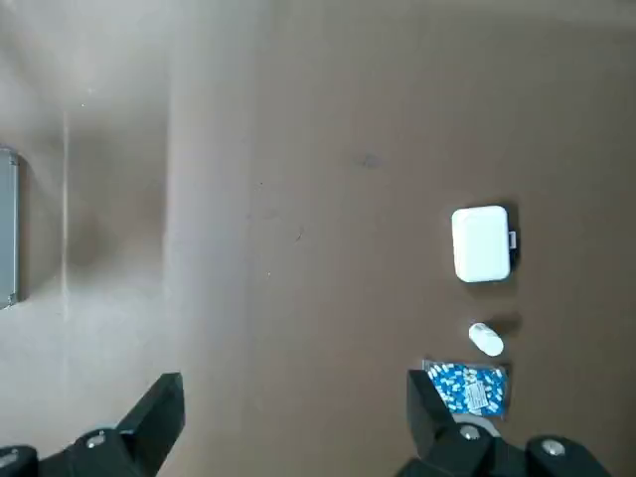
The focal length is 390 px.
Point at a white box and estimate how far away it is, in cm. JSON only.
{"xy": [481, 244], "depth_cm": 54.9}
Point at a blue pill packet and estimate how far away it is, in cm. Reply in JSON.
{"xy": [467, 388], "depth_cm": 60.0}
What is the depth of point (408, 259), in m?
0.59
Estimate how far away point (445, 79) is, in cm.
56.4
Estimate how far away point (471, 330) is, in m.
0.60
